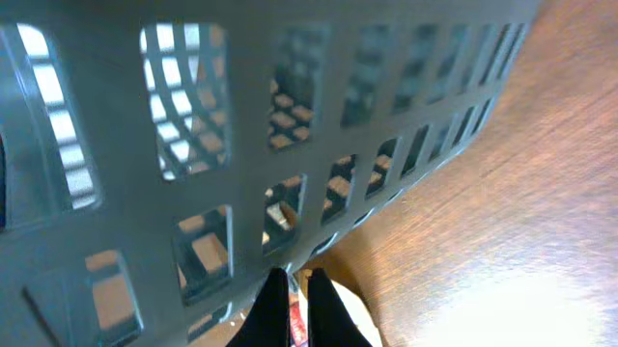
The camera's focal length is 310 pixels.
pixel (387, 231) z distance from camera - 0.321 meters
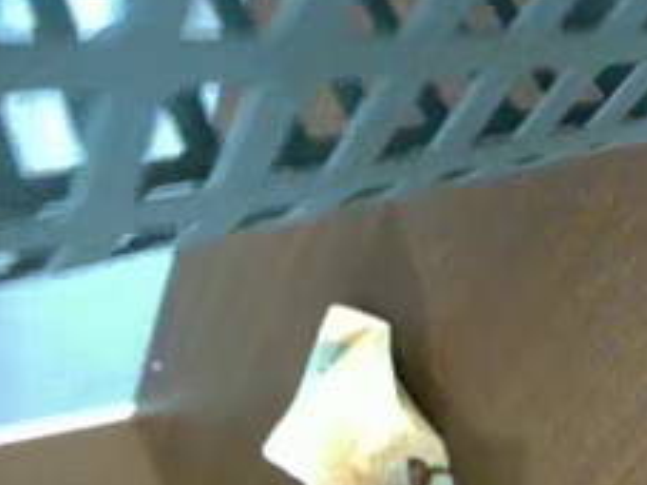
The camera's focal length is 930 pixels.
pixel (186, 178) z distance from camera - 0.160 meters
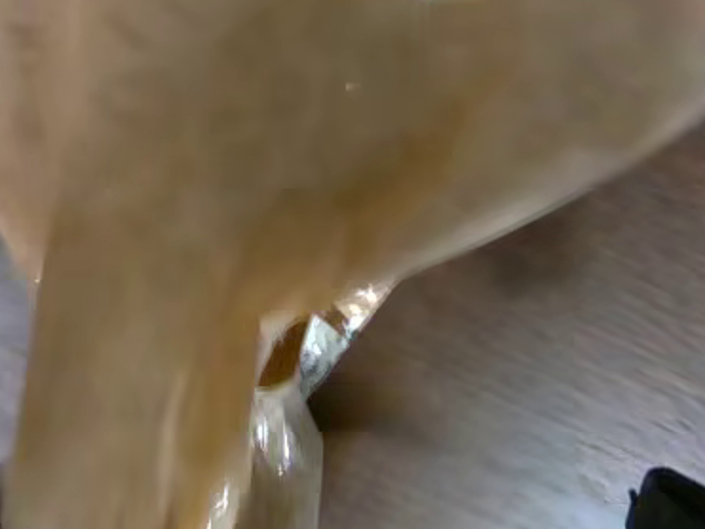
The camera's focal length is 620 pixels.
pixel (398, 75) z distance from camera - 0.102 meters
